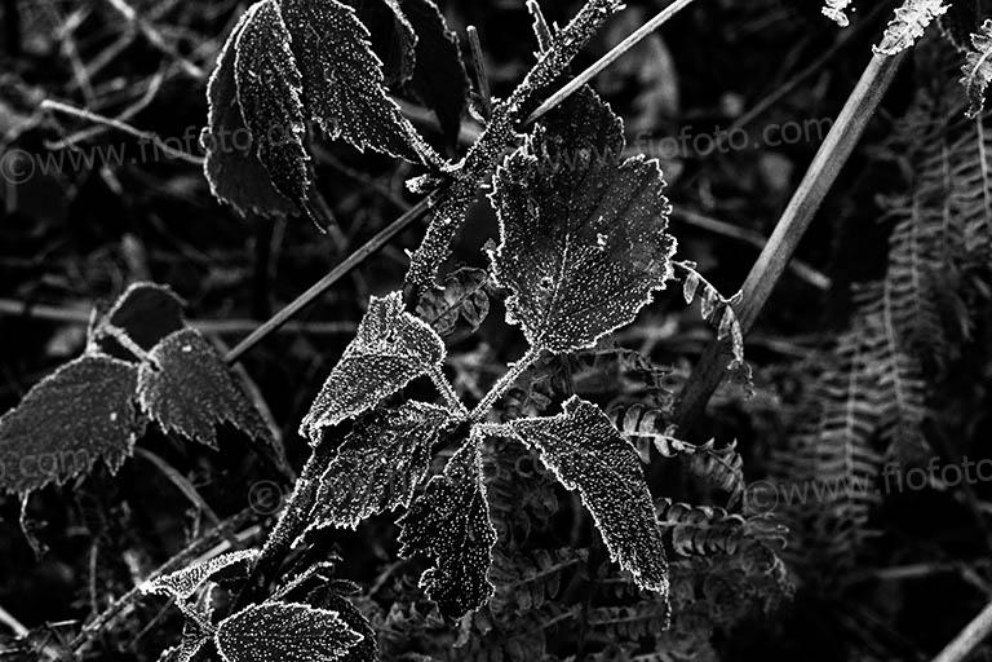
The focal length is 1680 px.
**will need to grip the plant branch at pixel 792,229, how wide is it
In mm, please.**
8

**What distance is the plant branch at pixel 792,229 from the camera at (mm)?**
500

